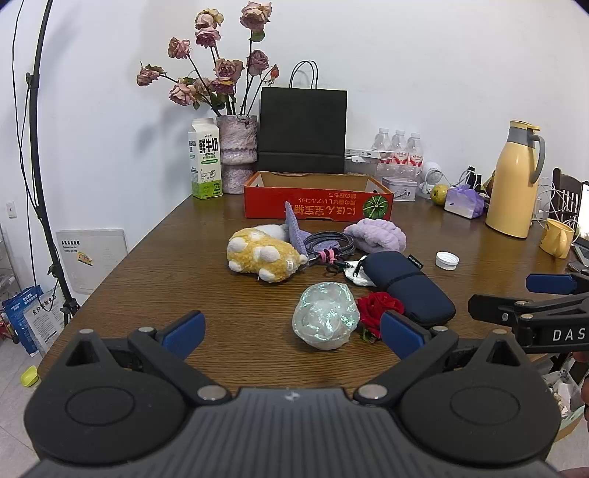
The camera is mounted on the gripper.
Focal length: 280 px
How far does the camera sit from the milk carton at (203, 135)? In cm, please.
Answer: 68.7
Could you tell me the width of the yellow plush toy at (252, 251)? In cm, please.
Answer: 5.5
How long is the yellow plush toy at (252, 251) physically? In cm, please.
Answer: 9.6
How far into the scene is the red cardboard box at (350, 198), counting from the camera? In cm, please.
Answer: 57.0
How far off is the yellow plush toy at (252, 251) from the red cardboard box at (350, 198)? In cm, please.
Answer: 30.3
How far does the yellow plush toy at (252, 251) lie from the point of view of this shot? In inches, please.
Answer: 13.7
